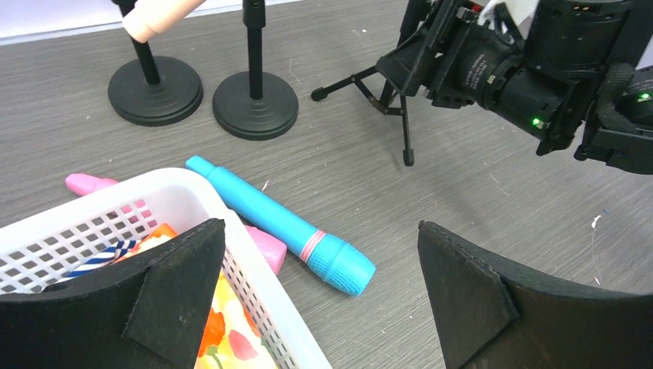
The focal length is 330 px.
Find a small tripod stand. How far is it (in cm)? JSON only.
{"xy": [418, 14], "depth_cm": 33.6}
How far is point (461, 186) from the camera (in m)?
0.44
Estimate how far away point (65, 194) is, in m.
0.35
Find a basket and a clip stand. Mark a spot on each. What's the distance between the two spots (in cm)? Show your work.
Basket: at (51, 241), depth: about 25.2 cm
Clip stand: at (155, 84), depth: about 41.3 cm
Difference in the image plane: about 17.1 cm
Depth difference = 41.3 - 25.2 = 16.1 cm
Distance = sqrt(difference in the image plane^2 + depth difference^2) = sqrt(17.1^2 + 16.1^2) = 23.5 cm
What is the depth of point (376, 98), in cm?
49.5
